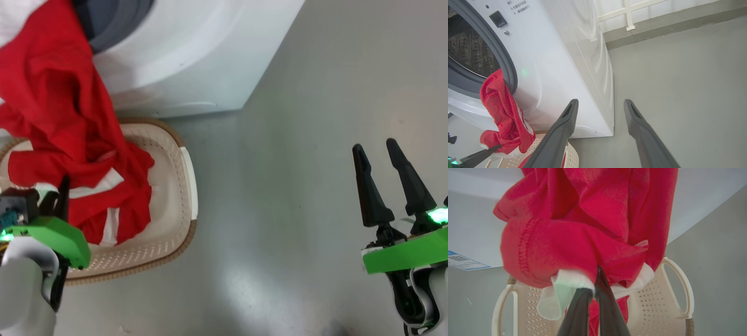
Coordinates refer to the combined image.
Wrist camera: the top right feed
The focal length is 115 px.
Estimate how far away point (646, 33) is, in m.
0.88
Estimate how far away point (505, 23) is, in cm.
18.4
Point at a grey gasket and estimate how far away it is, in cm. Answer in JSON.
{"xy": [504, 70], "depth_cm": 25.7}
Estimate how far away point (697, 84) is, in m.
0.49
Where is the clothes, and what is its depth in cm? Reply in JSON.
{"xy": [504, 111], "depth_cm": 30.5}
